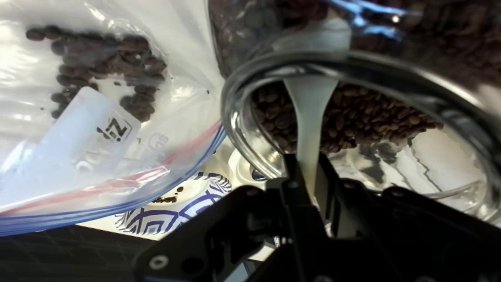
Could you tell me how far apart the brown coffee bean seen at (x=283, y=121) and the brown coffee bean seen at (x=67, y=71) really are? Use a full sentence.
The 3D distance between the brown coffee bean seen at (x=283, y=121) and the brown coffee bean seen at (x=67, y=71) comes to 159 mm.

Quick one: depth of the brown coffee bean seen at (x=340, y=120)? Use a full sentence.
The distance between the lens and the brown coffee bean seen at (x=340, y=120) is 192 mm.

